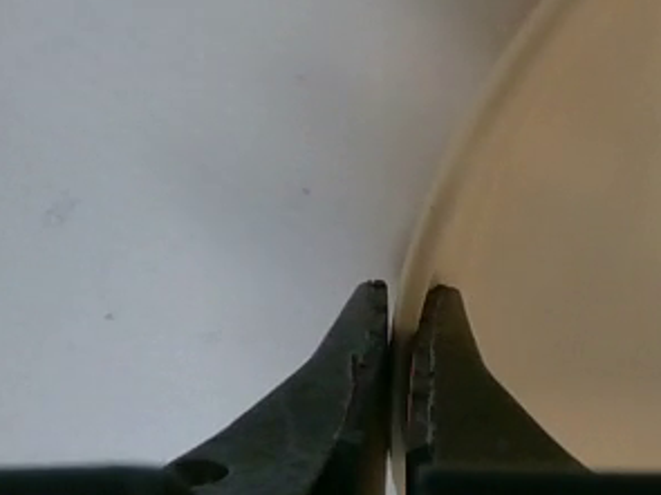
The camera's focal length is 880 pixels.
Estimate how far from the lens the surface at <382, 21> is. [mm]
128 mm
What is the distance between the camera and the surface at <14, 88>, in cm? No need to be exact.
13 cm
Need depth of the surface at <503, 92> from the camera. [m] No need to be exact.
0.13 m
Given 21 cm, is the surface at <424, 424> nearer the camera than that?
yes
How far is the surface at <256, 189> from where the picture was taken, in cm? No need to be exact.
15 cm
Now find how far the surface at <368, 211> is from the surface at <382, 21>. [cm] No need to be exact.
4 cm
